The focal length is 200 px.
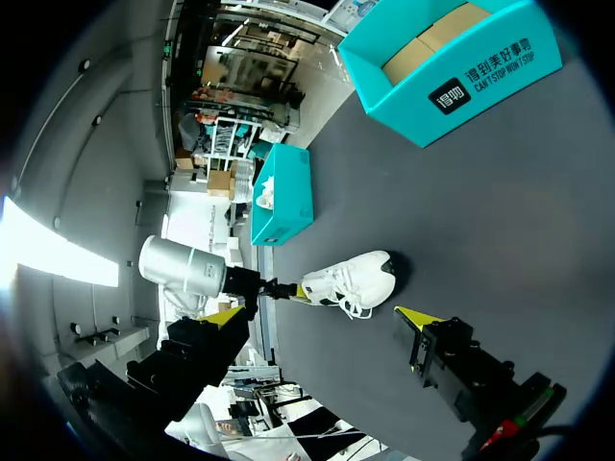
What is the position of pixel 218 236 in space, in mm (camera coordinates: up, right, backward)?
(-4, -2532, -4549)

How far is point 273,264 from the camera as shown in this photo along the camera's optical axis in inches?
40.72

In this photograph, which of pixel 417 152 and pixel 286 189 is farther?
pixel 286 189

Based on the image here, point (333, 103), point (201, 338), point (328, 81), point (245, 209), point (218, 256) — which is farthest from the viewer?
point (245, 209)

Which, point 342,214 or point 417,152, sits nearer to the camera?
point 417,152

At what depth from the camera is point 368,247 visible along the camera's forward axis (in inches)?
17.00

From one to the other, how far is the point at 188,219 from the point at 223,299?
216.5cm

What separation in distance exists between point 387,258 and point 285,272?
61.0 cm

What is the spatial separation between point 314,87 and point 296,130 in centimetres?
83.8

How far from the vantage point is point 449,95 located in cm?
18.4

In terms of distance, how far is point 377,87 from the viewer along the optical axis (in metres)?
0.289

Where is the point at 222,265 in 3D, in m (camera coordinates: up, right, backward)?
(-0.060, -0.204, -0.380)

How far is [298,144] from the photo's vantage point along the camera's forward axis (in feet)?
10.006

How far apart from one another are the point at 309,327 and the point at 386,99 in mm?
671

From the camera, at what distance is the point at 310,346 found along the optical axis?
63.7 centimetres

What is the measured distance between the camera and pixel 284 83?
3425 millimetres

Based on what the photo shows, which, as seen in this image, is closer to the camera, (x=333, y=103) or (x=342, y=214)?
(x=342, y=214)

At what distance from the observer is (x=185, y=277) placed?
330mm

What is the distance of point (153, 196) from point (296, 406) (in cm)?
569.2

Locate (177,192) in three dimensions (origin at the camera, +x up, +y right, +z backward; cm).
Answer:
(113.9, -371.2, -417.1)

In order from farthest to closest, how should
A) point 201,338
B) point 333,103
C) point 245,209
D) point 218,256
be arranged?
1. point 245,209
2. point 333,103
3. point 218,256
4. point 201,338

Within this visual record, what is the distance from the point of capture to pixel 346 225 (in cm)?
50.8

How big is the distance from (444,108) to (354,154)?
0.298m
